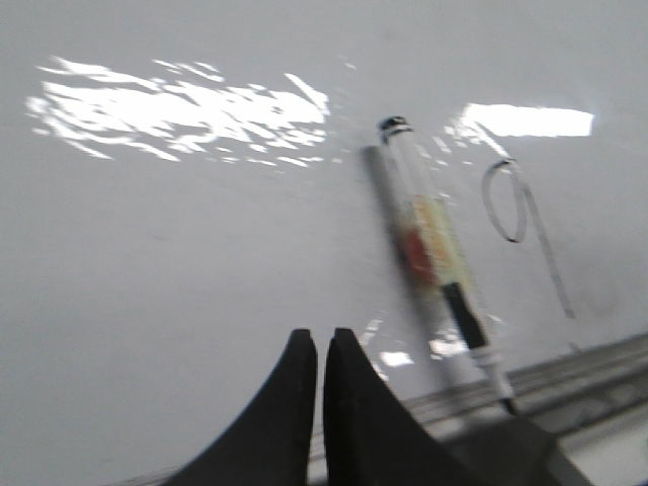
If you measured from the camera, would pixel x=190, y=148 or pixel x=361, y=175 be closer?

pixel x=190, y=148

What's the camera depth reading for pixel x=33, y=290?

16.4cm

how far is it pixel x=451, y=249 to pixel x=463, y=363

5.5cm

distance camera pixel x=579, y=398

25.6cm

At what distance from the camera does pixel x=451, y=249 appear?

22.0cm

